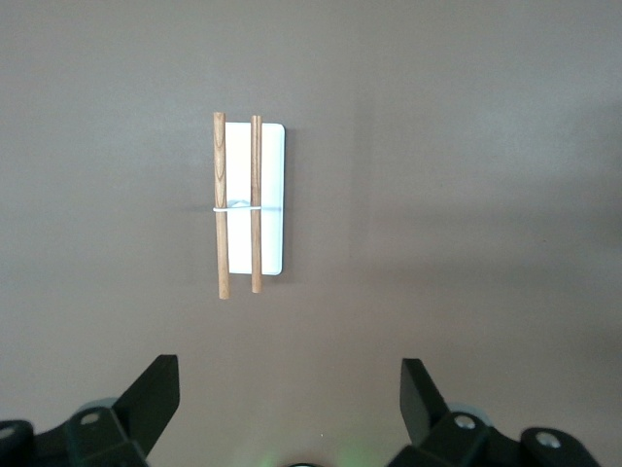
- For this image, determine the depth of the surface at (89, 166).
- around 60.7 cm
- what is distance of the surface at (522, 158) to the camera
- around 58.3 cm
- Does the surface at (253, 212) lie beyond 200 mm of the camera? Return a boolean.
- true
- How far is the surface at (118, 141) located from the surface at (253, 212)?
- around 27.5 cm
